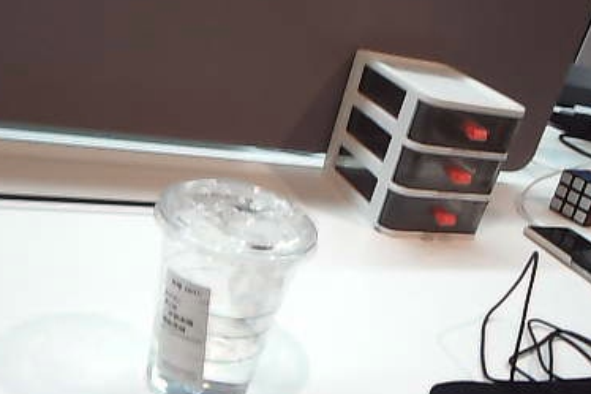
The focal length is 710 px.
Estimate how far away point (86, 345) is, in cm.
46.1
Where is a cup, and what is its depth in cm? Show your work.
Pixel: (234, 236)
Endpoints: (156, 392), (254, 185)
Size in the image = sqrt((254 - 156)^2 + (392 - 185)^2) = 229 px
Real size: about 13.7 cm
Depth = focal length * real size / size in the image = 710 * 13.7 / 229 = 42.5 cm
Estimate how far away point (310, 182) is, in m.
0.832
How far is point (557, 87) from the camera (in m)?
0.963
